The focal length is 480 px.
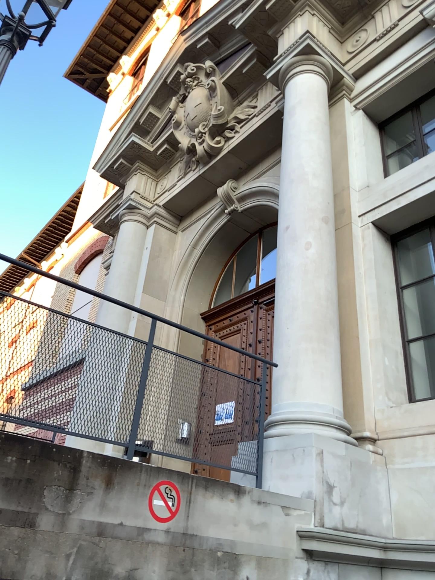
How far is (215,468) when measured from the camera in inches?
128

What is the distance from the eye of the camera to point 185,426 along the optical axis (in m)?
3.24

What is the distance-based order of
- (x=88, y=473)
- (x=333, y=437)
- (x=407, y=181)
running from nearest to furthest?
1. (x=88, y=473)
2. (x=333, y=437)
3. (x=407, y=181)

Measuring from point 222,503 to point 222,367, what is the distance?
3.53 ft

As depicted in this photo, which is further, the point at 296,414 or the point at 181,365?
the point at 296,414

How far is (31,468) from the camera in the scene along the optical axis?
6.92 feet

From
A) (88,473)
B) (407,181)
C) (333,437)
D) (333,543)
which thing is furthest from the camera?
(407,181)

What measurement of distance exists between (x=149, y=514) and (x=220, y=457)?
1020 millimetres

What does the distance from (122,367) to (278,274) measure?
1.98m

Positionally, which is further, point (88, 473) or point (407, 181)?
point (407, 181)

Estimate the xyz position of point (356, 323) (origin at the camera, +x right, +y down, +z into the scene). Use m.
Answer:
(1.33, 0.38, 4.57)

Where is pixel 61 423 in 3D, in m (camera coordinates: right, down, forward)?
(-0.87, 0.78, 2.67)

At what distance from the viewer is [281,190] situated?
195 inches

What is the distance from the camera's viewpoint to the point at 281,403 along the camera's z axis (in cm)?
384

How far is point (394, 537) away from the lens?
3268 mm

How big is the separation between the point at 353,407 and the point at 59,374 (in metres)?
2.53

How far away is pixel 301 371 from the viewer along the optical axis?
155 inches

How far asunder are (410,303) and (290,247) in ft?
4.41

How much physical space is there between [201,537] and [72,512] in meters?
0.75

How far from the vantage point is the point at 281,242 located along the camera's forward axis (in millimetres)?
4656

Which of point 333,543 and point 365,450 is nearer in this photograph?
point 333,543

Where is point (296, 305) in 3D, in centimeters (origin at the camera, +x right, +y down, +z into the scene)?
(71, 19, 424)

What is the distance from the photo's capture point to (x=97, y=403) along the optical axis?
112 inches
